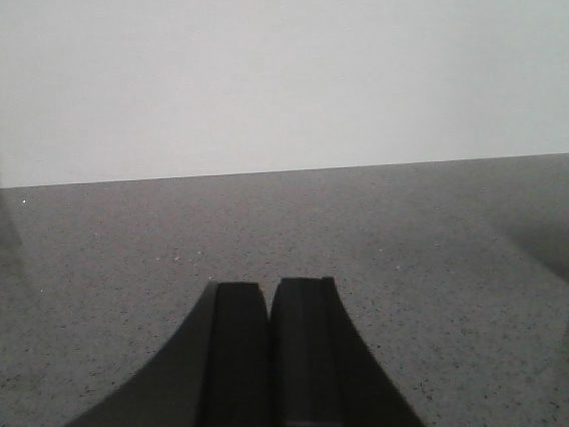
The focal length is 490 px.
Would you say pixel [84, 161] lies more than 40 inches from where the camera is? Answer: no
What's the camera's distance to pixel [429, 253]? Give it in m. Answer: 0.443 meters
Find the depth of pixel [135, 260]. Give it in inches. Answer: 17.7 inches
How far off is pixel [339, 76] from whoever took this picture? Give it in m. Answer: 0.669 meters
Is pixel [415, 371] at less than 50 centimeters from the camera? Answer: yes
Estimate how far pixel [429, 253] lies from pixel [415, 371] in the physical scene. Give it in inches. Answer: 6.6 inches
